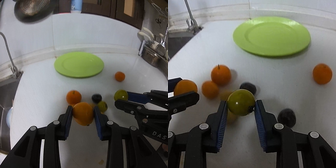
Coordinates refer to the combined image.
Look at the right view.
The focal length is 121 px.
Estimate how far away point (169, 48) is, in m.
0.57
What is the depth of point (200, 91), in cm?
23.0
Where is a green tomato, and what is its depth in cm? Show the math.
Pixel: (241, 102)
Opposite edges: (237, 115), (244, 89)
Size in pixels = sqrt((244 - 237)**2 + (115 - 89)**2) = 27 px
True size ~ 2.6 cm
Distance = focal length * true size / size in pixels = 121 * 2.6 / 27 = 11.7 cm
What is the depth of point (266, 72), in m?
0.24
